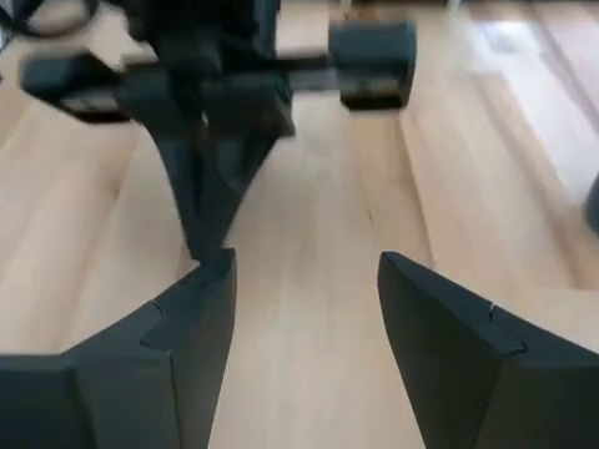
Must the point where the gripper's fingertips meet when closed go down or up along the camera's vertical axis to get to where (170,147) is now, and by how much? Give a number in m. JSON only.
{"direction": "up", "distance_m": 0.053}

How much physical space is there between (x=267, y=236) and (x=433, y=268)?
3.63 inches

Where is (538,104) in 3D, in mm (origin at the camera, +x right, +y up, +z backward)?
(180, 91, -313)

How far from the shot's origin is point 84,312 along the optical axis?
196 millimetres

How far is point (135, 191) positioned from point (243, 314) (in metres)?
0.11

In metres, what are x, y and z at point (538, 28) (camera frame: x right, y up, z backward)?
(0.221, 0.182, -0.385)

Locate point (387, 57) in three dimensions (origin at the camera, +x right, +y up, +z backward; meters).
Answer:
(0.034, 0.064, -0.158)

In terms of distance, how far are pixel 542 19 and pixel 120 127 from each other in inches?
15.63

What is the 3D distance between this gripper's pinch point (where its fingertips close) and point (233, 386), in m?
0.09

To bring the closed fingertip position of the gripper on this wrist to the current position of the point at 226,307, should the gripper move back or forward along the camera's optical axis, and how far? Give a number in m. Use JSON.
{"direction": "back", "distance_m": 0.021}

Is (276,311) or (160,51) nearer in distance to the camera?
(160,51)

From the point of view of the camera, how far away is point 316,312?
203mm

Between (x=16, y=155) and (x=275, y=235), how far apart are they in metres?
0.19

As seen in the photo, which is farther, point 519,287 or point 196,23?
point 519,287

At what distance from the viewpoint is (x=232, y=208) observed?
0.18m

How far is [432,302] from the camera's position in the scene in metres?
0.08

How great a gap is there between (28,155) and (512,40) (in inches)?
15.99

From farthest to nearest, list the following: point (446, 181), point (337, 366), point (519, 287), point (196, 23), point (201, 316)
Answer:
point (446, 181) → point (519, 287) → point (337, 366) → point (196, 23) → point (201, 316)

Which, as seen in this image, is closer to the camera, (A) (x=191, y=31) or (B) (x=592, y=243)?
(A) (x=191, y=31)

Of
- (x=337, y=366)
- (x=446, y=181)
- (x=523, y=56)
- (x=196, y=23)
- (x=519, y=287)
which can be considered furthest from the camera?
(x=523, y=56)

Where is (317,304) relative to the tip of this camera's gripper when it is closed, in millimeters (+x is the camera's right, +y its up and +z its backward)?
(5, -22, -95)

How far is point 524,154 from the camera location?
27.9 centimetres

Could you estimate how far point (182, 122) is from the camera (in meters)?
0.17

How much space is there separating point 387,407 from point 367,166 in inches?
5.81

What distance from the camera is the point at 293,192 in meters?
0.25

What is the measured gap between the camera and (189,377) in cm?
6.5

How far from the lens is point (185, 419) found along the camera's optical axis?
6.5cm
